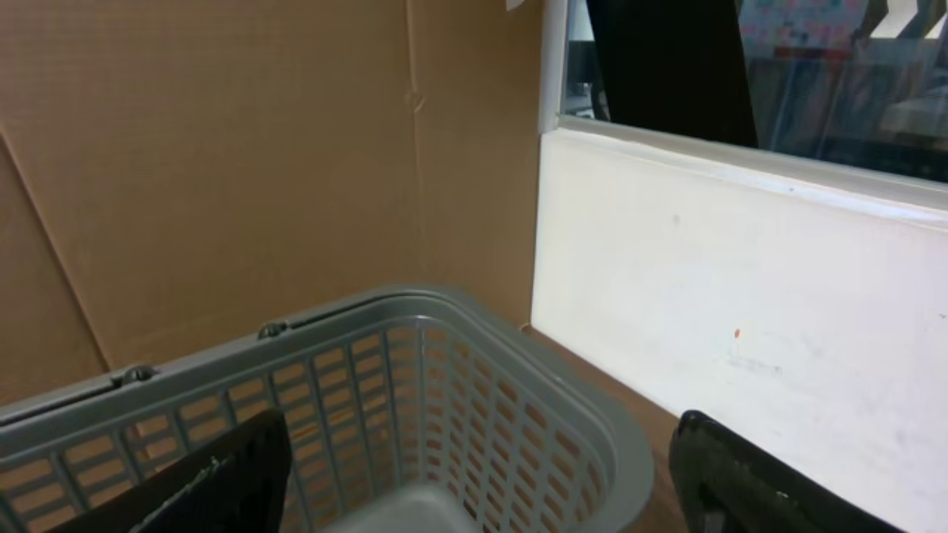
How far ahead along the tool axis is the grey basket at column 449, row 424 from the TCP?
Estimated 29.9 centimetres.
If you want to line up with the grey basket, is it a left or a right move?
The grey basket? left.
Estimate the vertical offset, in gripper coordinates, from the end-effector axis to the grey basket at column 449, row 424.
You'd move 28.8 centimetres down.
